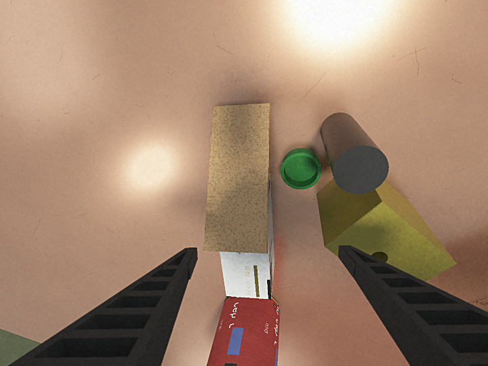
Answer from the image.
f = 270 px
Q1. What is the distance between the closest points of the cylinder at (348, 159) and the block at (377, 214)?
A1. approximately 0.5 inches

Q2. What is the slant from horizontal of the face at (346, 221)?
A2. approximately 90 deg

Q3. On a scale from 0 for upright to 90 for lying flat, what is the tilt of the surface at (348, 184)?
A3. approximately 90 deg

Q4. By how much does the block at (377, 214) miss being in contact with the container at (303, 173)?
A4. approximately 0.5 inches

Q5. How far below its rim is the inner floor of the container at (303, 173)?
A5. approximately 0.4 inches

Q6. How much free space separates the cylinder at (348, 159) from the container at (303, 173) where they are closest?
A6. approximately 0.5 inches

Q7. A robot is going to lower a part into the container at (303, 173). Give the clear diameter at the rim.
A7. approximately 1.1 inches

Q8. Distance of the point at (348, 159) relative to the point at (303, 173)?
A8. approximately 3.6 inches

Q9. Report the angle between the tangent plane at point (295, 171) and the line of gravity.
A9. approximately 90 deg

